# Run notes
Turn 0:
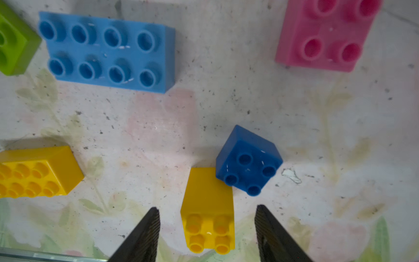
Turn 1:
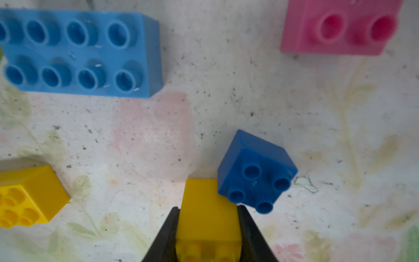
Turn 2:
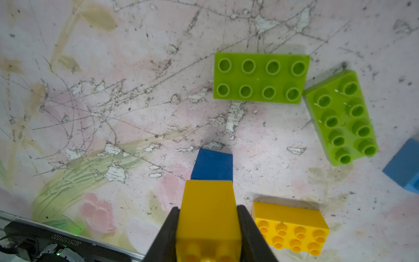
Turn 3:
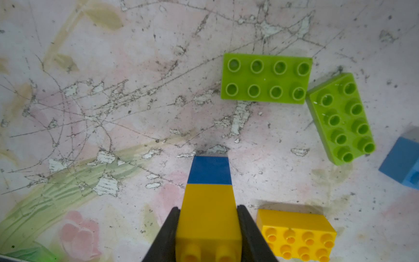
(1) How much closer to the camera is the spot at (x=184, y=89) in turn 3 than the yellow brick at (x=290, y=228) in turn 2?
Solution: 2.1 cm
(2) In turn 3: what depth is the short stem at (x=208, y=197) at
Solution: 10.2 cm
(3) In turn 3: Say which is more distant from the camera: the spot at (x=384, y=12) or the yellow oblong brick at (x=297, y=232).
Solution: the yellow oblong brick at (x=297, y=232)
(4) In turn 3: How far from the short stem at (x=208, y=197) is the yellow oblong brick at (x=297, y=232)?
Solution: 10.1 cm
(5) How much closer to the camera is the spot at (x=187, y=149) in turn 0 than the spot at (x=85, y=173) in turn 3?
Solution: 3.6 cm
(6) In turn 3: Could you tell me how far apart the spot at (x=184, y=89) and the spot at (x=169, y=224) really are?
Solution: 9.1 cm
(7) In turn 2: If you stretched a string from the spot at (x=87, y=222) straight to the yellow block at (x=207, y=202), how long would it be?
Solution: 22.6 cm
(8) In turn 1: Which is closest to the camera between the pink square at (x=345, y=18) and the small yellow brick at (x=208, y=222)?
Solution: the pink square
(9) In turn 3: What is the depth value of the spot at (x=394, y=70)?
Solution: 12.4 cm
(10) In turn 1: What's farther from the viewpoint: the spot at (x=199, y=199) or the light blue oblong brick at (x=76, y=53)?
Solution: the spot at (x=199, y=199)
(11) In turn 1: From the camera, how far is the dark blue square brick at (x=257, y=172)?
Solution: 8.1 cm
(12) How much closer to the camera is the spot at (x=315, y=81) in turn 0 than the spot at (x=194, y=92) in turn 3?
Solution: 3.5 cm
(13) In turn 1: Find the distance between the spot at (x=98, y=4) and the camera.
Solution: 7.4 cm
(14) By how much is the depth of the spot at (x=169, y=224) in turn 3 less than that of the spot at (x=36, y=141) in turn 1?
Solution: 2.8 cm
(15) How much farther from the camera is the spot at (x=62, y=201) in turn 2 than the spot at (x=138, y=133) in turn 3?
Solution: 7.0 cm
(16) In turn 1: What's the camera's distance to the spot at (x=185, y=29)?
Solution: 7.7 cm
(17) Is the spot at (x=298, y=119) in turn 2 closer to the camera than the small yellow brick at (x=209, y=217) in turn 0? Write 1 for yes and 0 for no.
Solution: 0
